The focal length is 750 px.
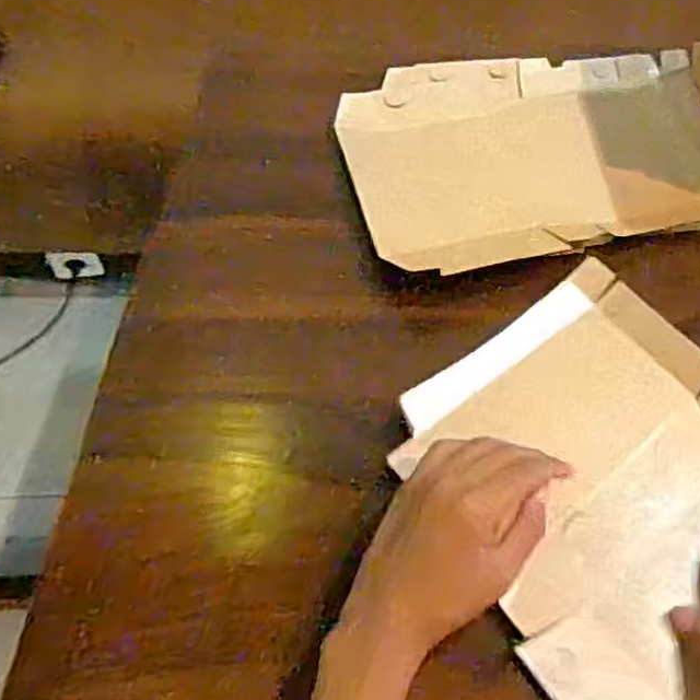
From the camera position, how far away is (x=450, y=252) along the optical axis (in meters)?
0.59

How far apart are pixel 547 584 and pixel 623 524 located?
6.8 centimetres

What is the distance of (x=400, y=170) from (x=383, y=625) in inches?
15.27

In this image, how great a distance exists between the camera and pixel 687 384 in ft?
1.76

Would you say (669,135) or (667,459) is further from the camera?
(669,135)

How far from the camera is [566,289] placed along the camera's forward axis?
582mm

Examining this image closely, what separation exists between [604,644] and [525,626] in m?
0.05

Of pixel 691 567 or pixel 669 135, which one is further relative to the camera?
pixel 669 135

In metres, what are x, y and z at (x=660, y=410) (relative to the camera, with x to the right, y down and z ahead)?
(0.232, 0.046, 0.532)

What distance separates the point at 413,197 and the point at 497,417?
215 mm

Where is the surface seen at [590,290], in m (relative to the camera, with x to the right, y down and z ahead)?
(0.195, -0.047, 0.579)

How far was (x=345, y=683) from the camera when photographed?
0.42 metres

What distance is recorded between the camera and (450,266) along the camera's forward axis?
1.904ft

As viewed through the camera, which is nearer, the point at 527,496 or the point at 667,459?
the point at 527,496

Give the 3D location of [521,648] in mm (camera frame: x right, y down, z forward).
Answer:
(107, 176, 461)

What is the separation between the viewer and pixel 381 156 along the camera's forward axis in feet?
2.21

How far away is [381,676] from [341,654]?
0.92 inches

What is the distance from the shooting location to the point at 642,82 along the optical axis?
70.4cm

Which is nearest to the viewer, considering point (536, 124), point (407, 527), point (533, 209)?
point (407, 527)

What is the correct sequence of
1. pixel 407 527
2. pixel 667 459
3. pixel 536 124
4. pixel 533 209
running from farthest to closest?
pixel 536 124, pixel 533 209, pixel 667 459, pixel 407 527

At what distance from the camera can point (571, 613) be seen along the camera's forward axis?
473 millimetres

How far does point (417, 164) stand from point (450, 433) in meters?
0.26

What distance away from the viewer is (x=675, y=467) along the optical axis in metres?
0.51
